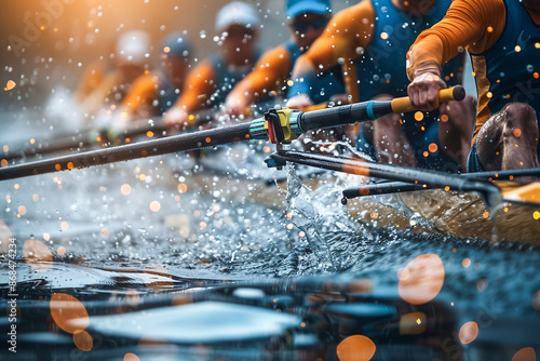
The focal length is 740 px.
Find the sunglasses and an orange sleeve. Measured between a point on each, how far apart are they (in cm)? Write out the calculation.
Sunglasses: at (310, 24), depth: about 325.3 cm
Orange sleeve: at (265, 75), depth: about 352.5 cm
Difference across the image: about 27.2 cm
Depth difference = 352.5 - 325.3 = 27.2 cm
Distance = sqrt(difference across the image^2 + depth difference^2) = sqrt(27.2^2 + 27.2^2) = 38.5 cm
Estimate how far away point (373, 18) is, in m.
2.631
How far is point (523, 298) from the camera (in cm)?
153.6
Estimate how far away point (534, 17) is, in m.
2.031
